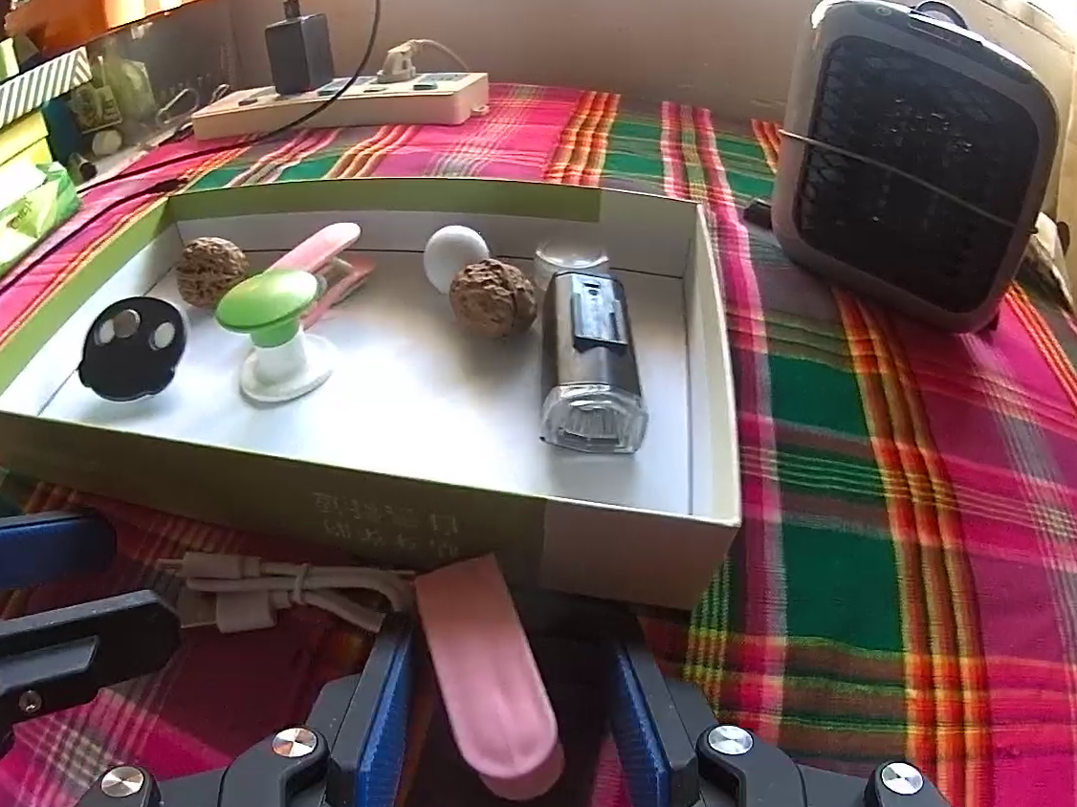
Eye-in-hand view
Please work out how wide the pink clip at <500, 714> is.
About 1.8 centimetres.

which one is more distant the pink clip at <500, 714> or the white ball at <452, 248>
The white ball.

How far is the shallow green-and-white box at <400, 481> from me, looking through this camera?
About 11.3 centimetres.

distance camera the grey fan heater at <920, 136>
About 15.3 centimetres.

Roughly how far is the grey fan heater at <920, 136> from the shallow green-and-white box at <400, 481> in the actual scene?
About 22.6 centimetres.

